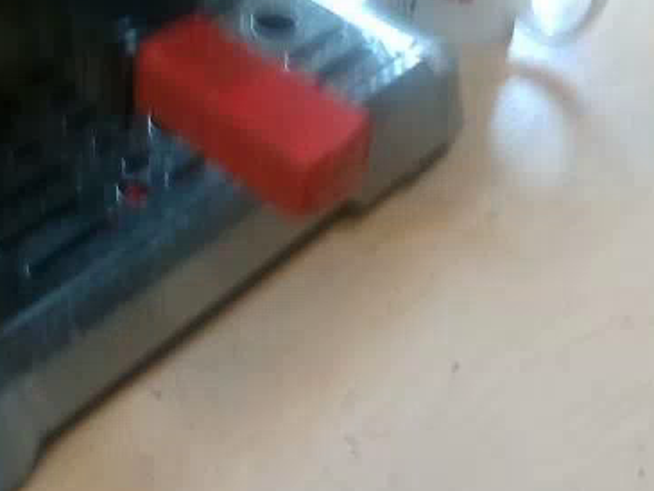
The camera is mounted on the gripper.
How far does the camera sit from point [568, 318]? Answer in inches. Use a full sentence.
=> The depth of point [568, 318] is 16.6 in.
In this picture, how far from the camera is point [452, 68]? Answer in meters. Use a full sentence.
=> From where the picture was taken, point [452, 68] is about 0.452 m away.
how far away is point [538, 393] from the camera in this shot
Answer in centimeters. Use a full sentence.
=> The distance from the camera to point [538, 393] is 39.6 cm.
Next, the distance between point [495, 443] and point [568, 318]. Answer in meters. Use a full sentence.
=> The Euclidean distance from point [495, 443] to point [568, 318] measures 0.068 m.
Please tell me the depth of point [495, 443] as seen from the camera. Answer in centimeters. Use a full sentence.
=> The depth of point [495, 443] is 38.0 cm.
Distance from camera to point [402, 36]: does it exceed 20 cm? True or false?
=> True.
